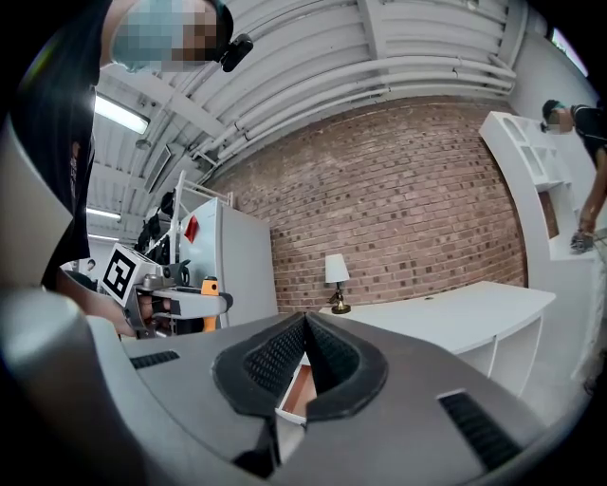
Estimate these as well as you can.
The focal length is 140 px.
1. Estimate depth: the screwdriver at (210, 286). Give it in inches. A rough figure will do.
It's roughly 7in from the lens.
2. If you measured straight from pixel (186, 169) to the screwdriver at (210, 286) with a ruler, what would you get? Give it in inches. A rough figure will do.
97in
3. Estimate how far from the lens pixel (293, 168) is. Give it in inches. A rough figure will do.
53in, roughly.
4. If I drew a straight line from pixel (379, 134) to pixel (293, 168), how long would it be? Give it in inches. A rough figure will do.
Around 35in, point to point.
5. I need to know which of pixel (186, 169) and pixel (394, 196) is farther from the camera.
My answer is pixel (186, 169).
6. Distance of pixel (379, 134) from the lens? Give it in inches. A rough figure will do.
Around 41in.
